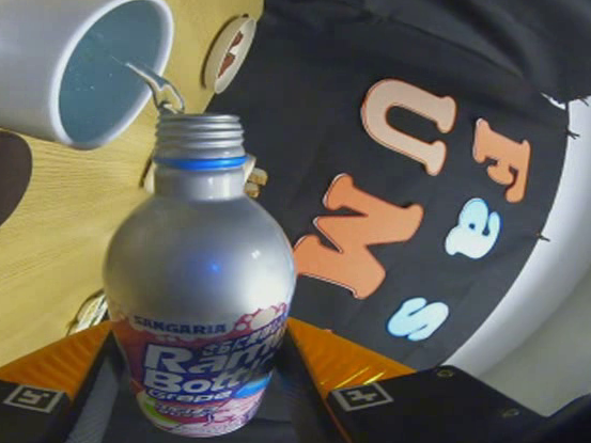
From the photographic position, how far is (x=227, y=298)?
9.3cm

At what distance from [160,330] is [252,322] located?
2.8 cm

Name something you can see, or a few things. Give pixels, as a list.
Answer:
- white mug [32,61]

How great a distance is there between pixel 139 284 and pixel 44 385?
0.049 m

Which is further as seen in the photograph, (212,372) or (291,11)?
(291,11)

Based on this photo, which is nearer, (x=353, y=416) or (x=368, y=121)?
(x=353, y=416)

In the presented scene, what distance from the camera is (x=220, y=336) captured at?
0.096 m

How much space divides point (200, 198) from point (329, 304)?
0.814m

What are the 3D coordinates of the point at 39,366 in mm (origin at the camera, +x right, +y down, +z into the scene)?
(-77, 59, 79)

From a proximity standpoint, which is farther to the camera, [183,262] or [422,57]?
[422,57]

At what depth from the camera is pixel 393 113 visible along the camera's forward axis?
2.514 ft

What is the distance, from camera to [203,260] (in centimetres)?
9.0

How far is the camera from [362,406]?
7.9cm

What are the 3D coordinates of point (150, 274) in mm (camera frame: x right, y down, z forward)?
(-39, 18, 88)

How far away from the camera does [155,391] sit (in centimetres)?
10.7

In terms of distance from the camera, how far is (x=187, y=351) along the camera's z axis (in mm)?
96

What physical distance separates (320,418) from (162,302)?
0.060m

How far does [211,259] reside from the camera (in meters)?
0.090
